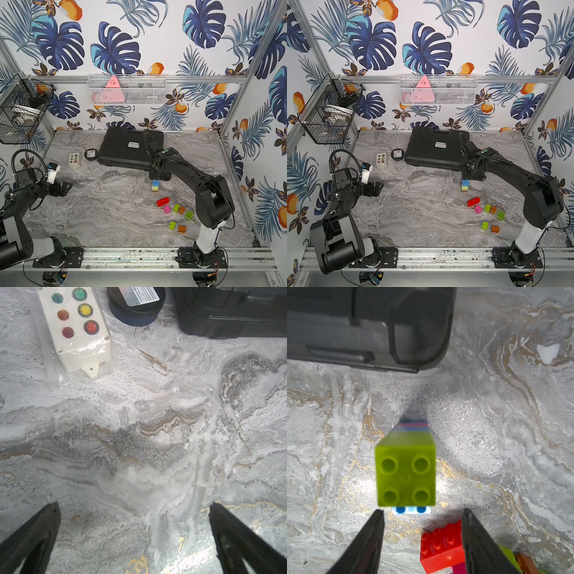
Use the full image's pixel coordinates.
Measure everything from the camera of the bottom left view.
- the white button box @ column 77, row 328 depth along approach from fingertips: 0.13 meters
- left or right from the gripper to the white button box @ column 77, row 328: left
